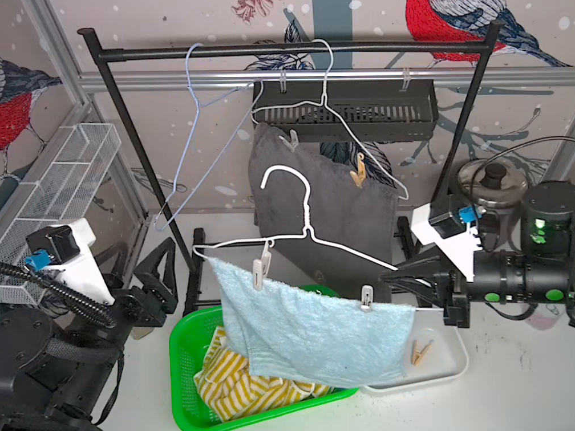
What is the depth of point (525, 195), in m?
0.406
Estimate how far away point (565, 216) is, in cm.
36.9
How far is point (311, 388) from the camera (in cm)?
83.0
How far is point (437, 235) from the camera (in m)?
0.417
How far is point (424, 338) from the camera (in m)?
0.958
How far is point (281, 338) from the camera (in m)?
0.678
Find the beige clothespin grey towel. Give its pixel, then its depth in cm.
(294, 143), 81.7 cm
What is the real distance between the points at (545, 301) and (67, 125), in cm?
97.9
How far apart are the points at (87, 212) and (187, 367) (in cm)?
37.5
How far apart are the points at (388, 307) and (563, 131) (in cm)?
84.5
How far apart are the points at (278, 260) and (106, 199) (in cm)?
48.7
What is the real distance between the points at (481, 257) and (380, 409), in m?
0.533
